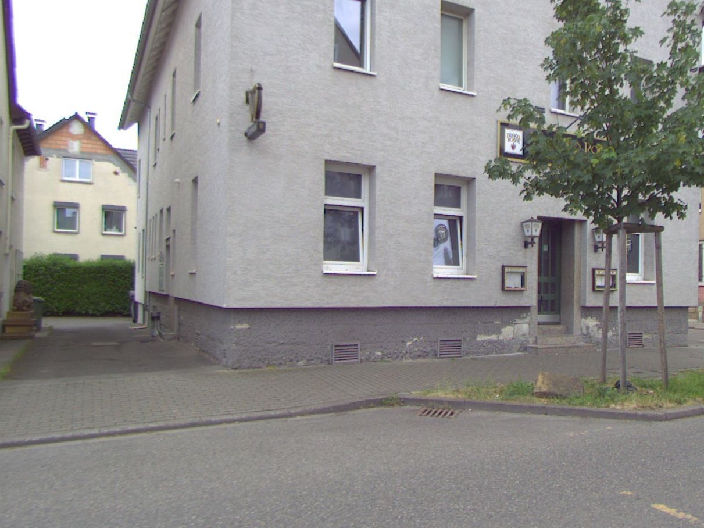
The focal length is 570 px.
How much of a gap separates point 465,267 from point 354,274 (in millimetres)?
2417

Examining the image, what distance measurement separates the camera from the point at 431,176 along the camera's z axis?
10836 mm

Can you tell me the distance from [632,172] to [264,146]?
5449mm

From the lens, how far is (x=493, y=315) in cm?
1116

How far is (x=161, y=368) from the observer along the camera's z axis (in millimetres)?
9085

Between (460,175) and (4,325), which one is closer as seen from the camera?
(460,175)

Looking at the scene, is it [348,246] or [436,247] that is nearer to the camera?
[348,246]

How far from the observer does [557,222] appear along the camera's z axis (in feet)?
40.8

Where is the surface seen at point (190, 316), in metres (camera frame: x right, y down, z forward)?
(-3.29, 1.05, 12.08)

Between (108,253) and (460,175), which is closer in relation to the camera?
(460,175)

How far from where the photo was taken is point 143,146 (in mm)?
22594

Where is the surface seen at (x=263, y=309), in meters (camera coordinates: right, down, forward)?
(-1.41, 0.70, 9.38)

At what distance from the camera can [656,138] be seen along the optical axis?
22.7ft

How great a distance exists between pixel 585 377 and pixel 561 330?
424 cm

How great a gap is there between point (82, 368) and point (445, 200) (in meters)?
6.87

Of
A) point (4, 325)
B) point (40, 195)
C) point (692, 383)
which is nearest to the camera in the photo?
point (692, 383)

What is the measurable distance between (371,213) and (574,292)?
5152mm

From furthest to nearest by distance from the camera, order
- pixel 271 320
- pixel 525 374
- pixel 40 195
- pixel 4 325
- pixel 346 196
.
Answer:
1. pixel 40 195
2. pixel 4 325
3. pixel 346 196
4. pixel 271 320
5. pixel 525 374

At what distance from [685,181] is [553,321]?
5.61 metres

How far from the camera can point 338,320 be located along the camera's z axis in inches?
388

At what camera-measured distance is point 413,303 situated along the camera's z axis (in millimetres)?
10442

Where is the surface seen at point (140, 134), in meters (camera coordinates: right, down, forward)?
(-8.26, -4.91, 23.33)

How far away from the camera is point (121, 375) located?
8.49 metres
